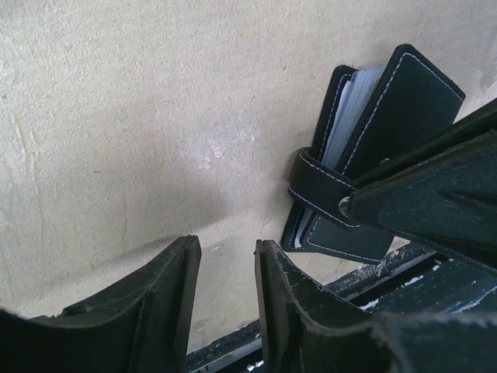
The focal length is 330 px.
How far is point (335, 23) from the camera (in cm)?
15.7
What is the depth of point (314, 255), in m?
0.21
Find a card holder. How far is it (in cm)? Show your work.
Position in the image: (416, 97)
Opposite edges: (315, 252), (416, 50)
Span in pixels = √((416 − 315)² + (252 − 50)²) = 226 px
Real span ≈ 10.9 cm
Distance from the camera = focal length × real span / span in pixels = 330 × 10.9 / 226 = 15.9 cm
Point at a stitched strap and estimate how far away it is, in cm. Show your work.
Position in the image: (320, 186)
Opposite edges: (311, 208), (339, 173)
Span in pixels = √((339 − 311)² + (208 − 173)²) = 45 px
Real span ≈ 2.2 cm
Distance from the camera = focal length × real span / span in pixels = 330 × 2.2 / 45 = 16.1 cm
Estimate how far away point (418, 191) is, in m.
0.12
